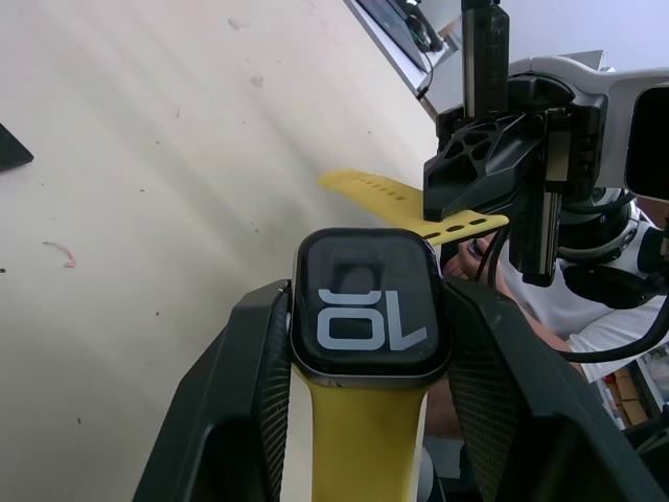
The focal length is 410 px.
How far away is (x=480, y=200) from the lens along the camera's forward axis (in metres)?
0.122

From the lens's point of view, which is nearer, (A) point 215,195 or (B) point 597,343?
(A) point 215,195

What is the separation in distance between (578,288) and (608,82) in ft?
0.728

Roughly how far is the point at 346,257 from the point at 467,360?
0.035 metres

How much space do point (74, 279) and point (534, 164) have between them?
166mm

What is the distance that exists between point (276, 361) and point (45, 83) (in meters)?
0.157

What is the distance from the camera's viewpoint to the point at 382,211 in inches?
5.43

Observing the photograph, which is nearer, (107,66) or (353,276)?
(353,276)

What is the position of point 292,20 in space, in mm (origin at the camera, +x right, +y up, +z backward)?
(-37, 225, -399)

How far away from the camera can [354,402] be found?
84 mm

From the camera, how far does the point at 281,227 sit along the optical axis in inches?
8.79

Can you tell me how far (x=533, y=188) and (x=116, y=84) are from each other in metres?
0.189

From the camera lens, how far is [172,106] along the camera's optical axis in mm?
208

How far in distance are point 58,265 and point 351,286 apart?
100mm

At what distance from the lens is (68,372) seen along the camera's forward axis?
117mm

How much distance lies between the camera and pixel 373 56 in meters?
0.557

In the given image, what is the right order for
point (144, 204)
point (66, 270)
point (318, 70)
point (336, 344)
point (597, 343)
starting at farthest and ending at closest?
1. point (597, 343)
2. point (318, 70)
3. point (144, 204)
4. point (66, 270)
5. point (336, 344)

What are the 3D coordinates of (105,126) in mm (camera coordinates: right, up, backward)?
(-94, 52, -170)

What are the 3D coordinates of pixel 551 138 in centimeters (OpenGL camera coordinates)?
(8.4, 4.2, -15.3)

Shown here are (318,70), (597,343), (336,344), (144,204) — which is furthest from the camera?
(597,343)

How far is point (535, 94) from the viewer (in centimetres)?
16.0

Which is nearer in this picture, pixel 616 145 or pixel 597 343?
pixel 616 145

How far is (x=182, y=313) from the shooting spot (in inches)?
6.03
